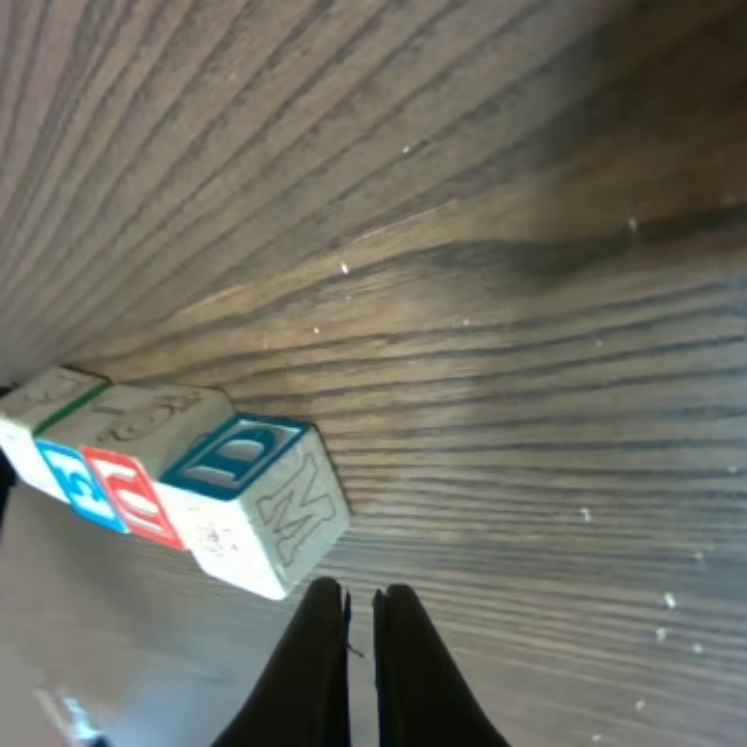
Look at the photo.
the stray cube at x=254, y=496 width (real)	4.2 centimetres
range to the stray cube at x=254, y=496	14.7 centimetres
